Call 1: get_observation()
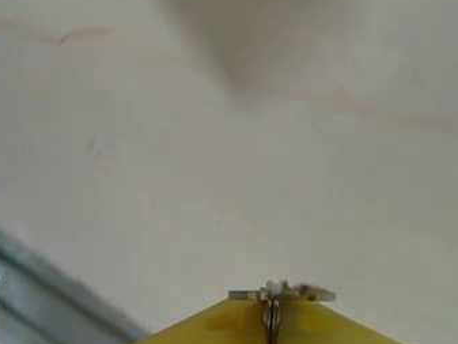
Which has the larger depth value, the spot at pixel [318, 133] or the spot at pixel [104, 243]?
The spot at pixel [104, 243]
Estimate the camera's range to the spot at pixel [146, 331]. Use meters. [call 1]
0.156 metres
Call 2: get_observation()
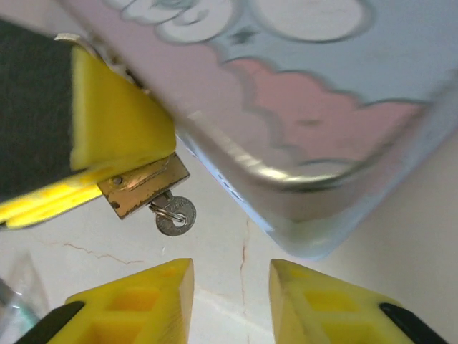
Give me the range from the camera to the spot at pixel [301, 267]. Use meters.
0.083 metres
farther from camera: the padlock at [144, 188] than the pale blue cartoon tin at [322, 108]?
Yes
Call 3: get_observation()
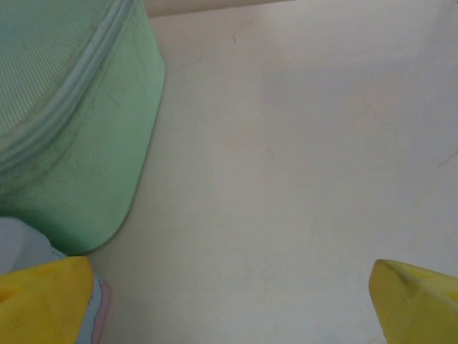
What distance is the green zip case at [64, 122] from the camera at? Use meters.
0.133 metres
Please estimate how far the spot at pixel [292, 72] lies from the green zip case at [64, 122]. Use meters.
0.206 metres
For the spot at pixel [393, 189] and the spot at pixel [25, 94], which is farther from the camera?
The spot at pixel [393, 189]
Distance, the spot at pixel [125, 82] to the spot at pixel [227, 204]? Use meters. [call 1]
0.033 metres
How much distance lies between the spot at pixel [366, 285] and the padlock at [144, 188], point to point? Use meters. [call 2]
0.110 metres
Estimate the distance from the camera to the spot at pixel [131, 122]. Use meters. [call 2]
0.087 metres
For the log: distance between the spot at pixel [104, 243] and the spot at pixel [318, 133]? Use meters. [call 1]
0.078 metres
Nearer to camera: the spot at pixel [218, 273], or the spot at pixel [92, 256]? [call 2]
The spot at pixel [218, 273]
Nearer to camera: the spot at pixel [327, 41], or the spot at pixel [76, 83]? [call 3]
The spot at pixel [76, 83]
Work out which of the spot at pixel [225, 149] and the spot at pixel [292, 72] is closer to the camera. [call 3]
The spot at pixel [225, 149]
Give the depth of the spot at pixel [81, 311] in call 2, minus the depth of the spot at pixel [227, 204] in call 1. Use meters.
-0.052 metres
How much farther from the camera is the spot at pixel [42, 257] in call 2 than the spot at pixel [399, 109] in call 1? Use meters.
0.174 metres
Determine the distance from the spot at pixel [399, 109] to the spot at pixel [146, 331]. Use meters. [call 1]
0.105 metres
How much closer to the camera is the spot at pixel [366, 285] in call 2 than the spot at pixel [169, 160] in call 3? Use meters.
0.088 metres
